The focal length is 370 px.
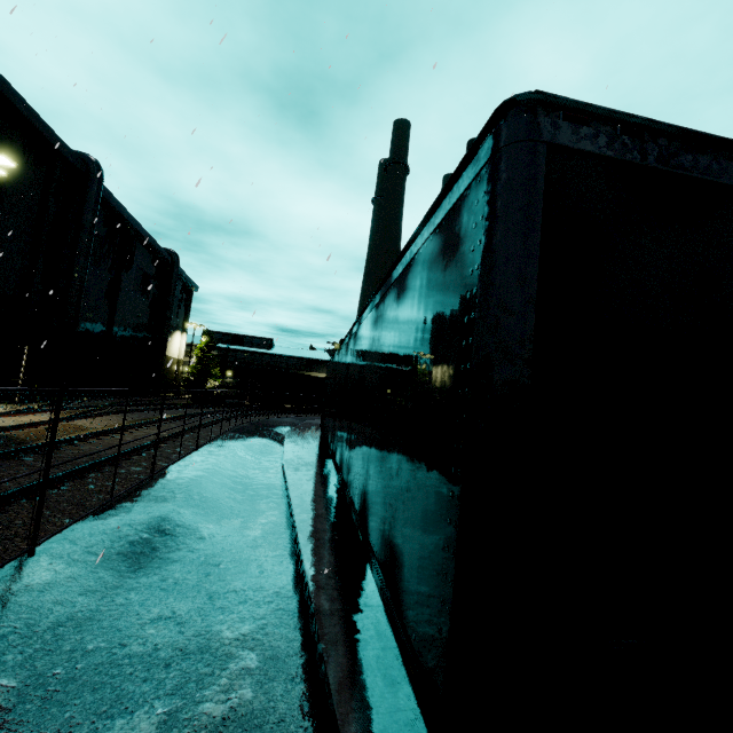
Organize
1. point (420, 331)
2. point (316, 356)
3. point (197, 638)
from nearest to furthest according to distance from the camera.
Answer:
1. point (420, 331)
2. point (197, 638)
3. point (316, 356)

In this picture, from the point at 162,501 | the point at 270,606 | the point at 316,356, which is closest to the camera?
the point at 270,606

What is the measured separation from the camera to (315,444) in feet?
54.0

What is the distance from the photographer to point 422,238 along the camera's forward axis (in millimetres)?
2760

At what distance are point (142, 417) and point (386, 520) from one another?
851 inches

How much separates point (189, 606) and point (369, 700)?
2822mm

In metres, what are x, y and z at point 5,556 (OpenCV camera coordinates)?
(-4.47, 2.35, 4.54)

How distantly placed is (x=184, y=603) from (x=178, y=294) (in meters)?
50.3

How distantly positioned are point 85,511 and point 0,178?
76.0 feet

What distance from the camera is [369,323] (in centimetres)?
506

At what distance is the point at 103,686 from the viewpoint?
3.28 meters

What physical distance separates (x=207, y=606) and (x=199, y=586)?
0.50m

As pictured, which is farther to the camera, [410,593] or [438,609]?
[410,593]

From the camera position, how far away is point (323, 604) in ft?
13.5

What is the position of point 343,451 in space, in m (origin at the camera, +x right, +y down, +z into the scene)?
(-0.41, 1.48, 6.34)

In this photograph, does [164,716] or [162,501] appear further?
[162,501]

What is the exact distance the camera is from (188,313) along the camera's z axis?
2031 inches

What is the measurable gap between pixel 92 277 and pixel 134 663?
3280 cm

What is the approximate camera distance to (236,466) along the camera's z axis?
11.8 m

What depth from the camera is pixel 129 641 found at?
12.6 feet

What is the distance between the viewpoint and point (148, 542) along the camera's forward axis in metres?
5.93

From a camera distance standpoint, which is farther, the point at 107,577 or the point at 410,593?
the point at 107,577

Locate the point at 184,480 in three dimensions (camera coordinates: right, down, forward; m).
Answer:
(-4.46, 2.80, 9.00)
